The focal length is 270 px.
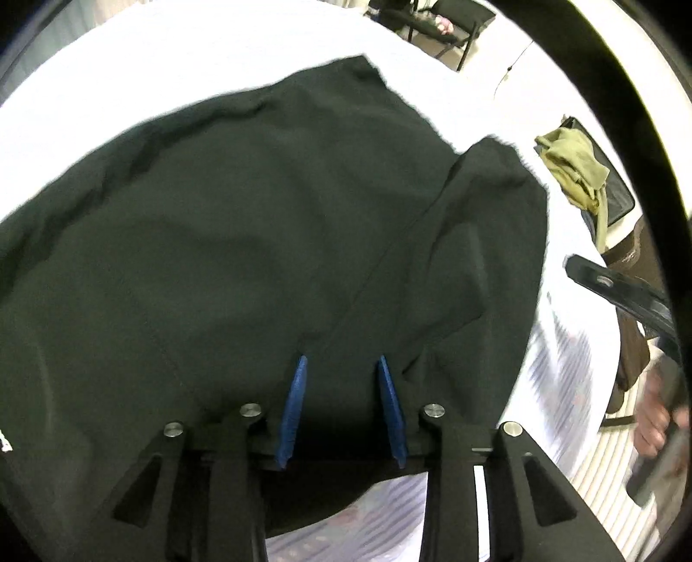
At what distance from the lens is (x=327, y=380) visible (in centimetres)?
10.9

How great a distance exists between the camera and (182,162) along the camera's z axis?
133 millimetres

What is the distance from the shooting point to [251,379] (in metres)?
0.105

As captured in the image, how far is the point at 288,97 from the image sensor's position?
0.162m

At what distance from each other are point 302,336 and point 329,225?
59 mm

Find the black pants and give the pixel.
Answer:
(242,241)

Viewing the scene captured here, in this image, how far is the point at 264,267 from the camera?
0.395ft

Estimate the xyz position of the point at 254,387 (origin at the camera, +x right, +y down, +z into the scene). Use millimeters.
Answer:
(-37, 40, 104)

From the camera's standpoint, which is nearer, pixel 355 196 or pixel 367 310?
pixel 367 310

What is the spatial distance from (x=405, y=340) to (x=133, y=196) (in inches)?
6.95

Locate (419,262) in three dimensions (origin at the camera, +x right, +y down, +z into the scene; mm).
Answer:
(40, -16, 135)

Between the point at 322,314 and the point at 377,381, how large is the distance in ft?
0.128

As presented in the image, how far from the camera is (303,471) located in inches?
3.66

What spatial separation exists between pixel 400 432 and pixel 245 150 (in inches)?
6.68

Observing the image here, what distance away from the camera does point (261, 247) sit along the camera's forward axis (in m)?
0.123

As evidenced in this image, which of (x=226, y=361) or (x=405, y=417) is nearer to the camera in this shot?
(x=405, y=417)

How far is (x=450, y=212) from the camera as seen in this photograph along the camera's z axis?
0.479ft

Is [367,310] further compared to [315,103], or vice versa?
[315,103]
